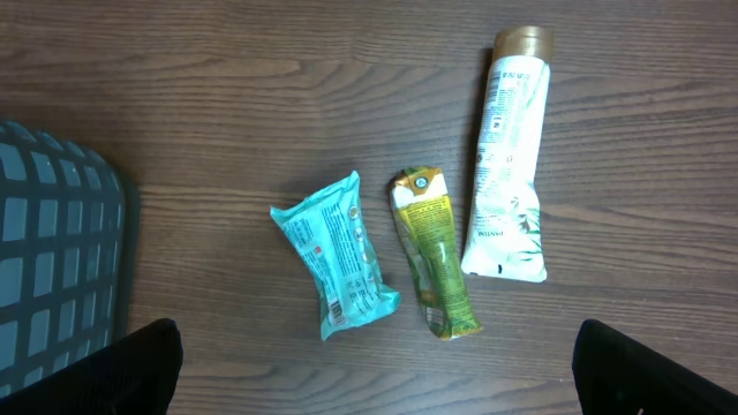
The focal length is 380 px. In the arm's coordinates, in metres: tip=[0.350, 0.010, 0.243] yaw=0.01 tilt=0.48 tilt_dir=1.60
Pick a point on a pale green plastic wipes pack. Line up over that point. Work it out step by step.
Pale green plastic wipes pack: pixel (321, 225)
Where the gripper would land: (371, 255)
Gap right in the image ≈ -0.043 m
Gap up in the image ≈ 0.024 m
Image right, in the arm's axes = (cos(yaw), sin(yaw)) = (cos(0.01), sin(0.01)) = (1.000, 0.010)
Image up, in the arm's axes = (-sin(yaw), cos(yaw)) = (-0.010, 1.000)
Move = gap right * image right + gap up * image up = -0.043 * (1.000, 0.010) + 0.024 * (-0.010, 1.000) = (-0.043, 0.024) m
New position = tip + move = (0.350, 0.010) + (-0.043, 0.024) = (0.307, 0.034) m
Distance to move = sqrt((-0.043)^2 + 0.024^2) = 0.049 m
Lined up already (within 0.02 m)? 0.049 >= 0.02, so no
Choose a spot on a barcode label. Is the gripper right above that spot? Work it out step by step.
Barcode label: pixel (337, 311)
Where the gripper would land: (371, 255)
Gap right in the image ≈ -0.028 m
Gap up in the image ≈ -0.050 m
Image right, in the arm's axes = (cos(yaw), sin(yaw)) = (cos(0.01), sin(0.01)) = (1.000, 0.010)
Image up, in the arm's axes = (-sin(yaw), cos(yaw)) = (-0.010, 1.000)
Move = gap right * image right + gap up * image up = -0.028 * (1.000, 0.010) + (-0.050) * (-0.010, 1.000) = (-0.028, -0.050) m
New position = tip + move = (0.350, 0.010) + (-0.028, -0.050) = (0.322, -0.040) m
Distance to move = sqrt((-0.028)^2 + (-0.050)^2) = 0.057 m
Lined up (within 0.02 m)? 0.057 >= 0.02, so no
